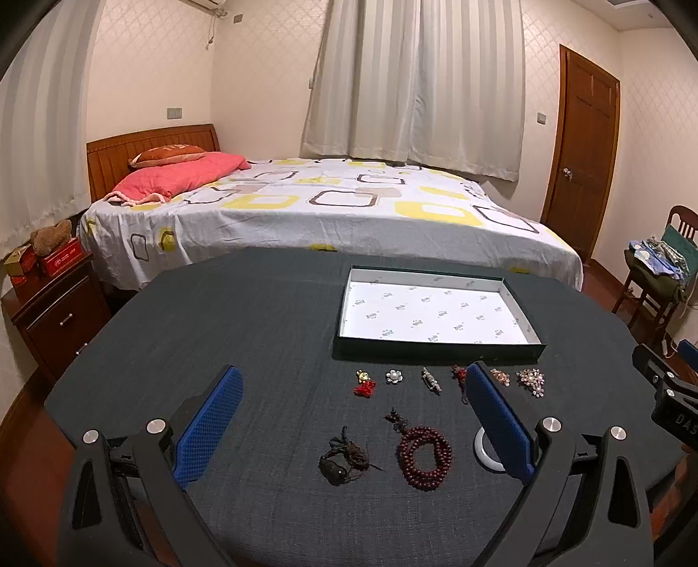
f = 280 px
1. Depth to the point at x=174, y=378, please.
1: 31.1 cm 2: 64.2 cm
1
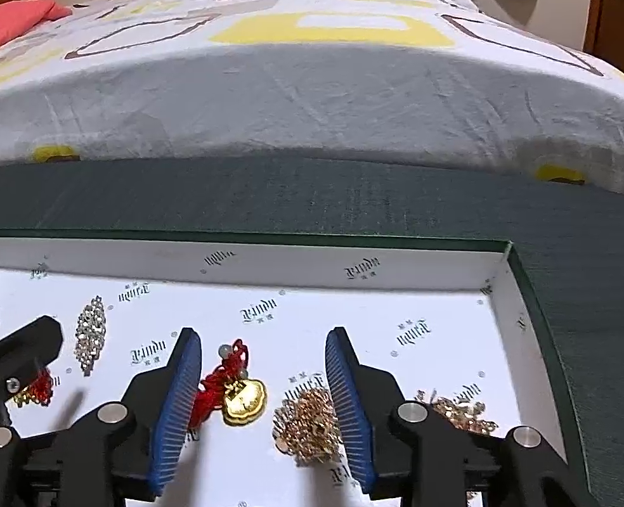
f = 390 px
2. Depth to the point at x=523, y=351, please.
1: 6.2 cm 2: 3.9 cm 3: 9.9 cm 4: 15.8 cm
4
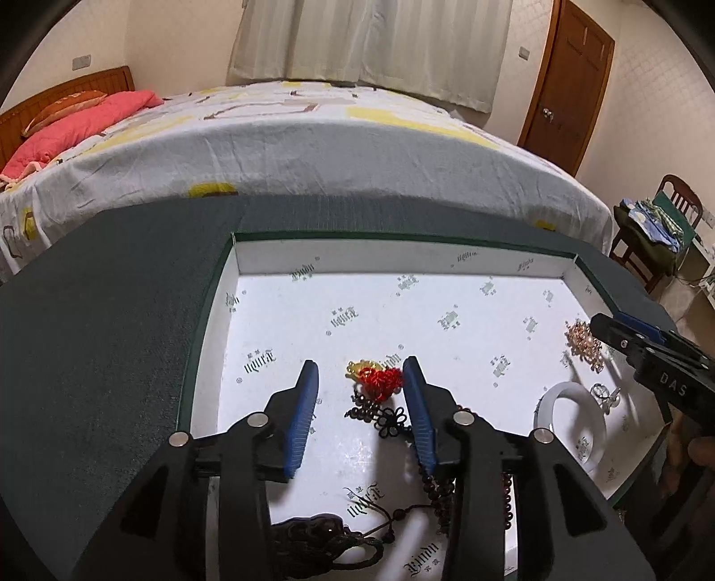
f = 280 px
3. Depth to the point at x=141, y=212, please.
1: 26.7 cm 2: 14.5 cm 3: 49.3 cm
1
